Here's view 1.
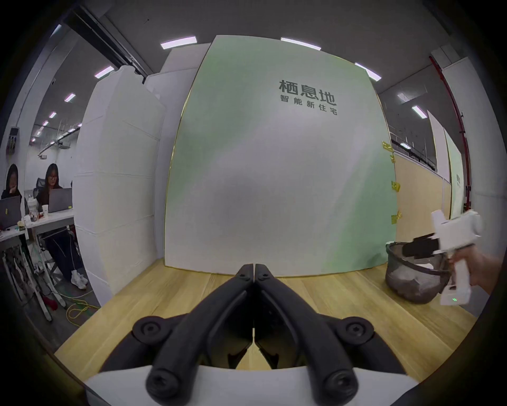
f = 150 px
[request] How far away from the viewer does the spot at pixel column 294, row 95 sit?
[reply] About 52.7 centimetres.
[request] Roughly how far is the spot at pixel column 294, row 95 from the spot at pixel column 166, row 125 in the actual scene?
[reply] About 53.4 centimetres.
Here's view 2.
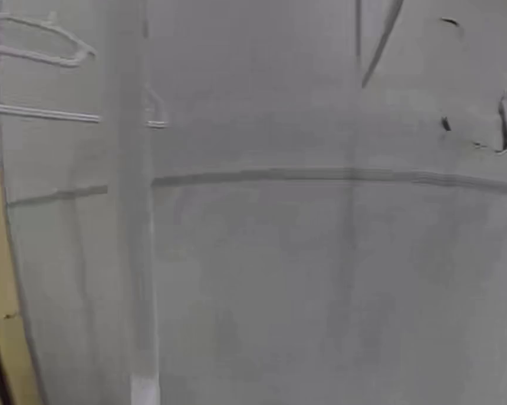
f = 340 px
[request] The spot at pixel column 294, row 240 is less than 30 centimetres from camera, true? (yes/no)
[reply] No.
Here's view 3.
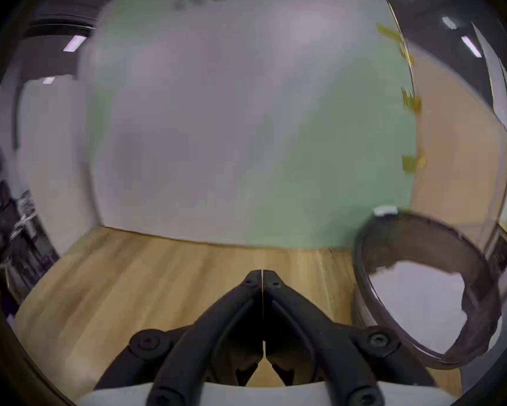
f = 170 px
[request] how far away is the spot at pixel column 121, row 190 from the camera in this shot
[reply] About 47.5 centimetres.
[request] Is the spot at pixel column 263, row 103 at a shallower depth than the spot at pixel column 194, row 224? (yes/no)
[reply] Yes.
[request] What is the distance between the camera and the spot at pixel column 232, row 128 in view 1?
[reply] About 50.4 centimetres.
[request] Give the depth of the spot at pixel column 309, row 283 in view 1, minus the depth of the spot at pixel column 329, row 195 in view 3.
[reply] 10.7 centimetres.
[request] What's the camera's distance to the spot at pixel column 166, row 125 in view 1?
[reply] About 44.8 centimetres.
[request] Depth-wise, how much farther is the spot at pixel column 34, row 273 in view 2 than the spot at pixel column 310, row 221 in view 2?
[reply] About 24.2 centimetres.
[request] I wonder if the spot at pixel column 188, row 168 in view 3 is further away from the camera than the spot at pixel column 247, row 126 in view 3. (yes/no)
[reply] Yes.
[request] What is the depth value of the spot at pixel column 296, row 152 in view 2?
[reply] About 48.0 centimetres.
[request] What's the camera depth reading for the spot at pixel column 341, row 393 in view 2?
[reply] About 46.6 centimetres.
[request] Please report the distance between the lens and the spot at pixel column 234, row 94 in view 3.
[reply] About 33.5 centimetres.
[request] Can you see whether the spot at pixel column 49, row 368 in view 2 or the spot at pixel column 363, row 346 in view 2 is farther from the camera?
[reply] The spot at pixel column 49, row 368 in view 2.
